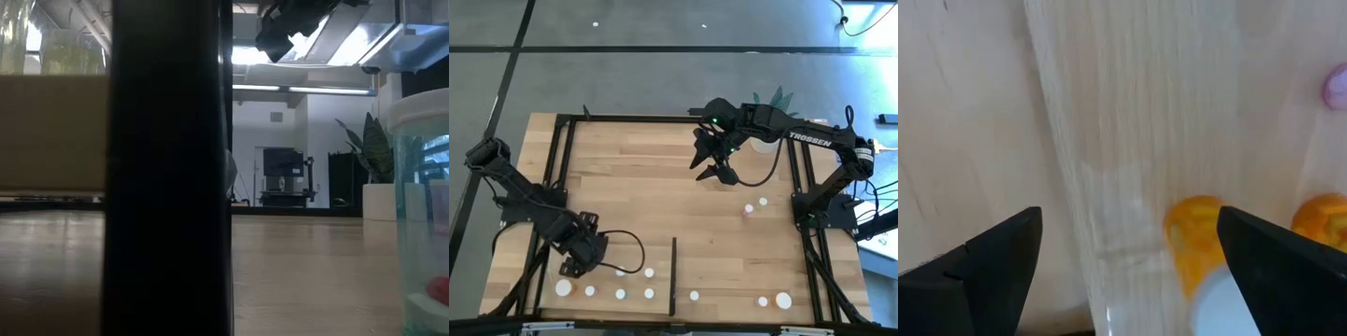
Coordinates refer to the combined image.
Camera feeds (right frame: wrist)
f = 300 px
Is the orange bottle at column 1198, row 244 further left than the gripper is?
no
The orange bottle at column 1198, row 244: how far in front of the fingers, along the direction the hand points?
About 2.5cm along the axis.
